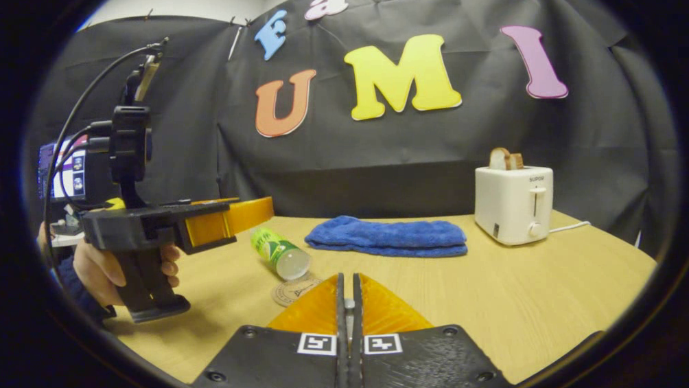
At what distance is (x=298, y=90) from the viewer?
775 millimetres

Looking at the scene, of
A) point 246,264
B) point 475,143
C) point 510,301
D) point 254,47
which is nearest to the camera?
point 510,301

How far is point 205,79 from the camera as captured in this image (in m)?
0.94

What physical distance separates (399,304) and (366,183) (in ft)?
1.94

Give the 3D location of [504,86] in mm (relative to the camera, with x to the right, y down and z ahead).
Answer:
(451, -333, 433)

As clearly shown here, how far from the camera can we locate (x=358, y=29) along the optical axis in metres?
0.63

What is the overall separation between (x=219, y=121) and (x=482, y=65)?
3.958 ft

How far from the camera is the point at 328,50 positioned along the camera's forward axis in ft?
2.30

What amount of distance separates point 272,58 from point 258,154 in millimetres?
544

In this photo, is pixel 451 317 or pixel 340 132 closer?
pixel 451 317

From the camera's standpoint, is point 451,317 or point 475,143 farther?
point 475,143

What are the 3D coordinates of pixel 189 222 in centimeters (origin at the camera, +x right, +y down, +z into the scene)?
(-12.8, 2.9, 15.0)

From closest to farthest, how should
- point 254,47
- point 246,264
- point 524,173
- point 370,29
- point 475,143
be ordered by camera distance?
point 524,173 → point 246,264 → point 475,143 → point 370,29 → point 254,47

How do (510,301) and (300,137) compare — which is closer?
(510,301)

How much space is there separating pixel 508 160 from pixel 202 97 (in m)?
1.39

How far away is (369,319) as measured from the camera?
0.294ft

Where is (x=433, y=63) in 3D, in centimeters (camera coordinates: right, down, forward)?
(27.1, -44.9, 53.1)

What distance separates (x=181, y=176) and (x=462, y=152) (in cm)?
119.1

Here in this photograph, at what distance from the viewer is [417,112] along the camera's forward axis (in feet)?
1.92

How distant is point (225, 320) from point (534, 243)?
54.9cm

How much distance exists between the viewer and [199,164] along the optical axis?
0.96m

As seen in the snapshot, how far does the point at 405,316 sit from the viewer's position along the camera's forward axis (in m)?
0.09

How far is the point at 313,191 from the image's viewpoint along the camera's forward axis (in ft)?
2.53
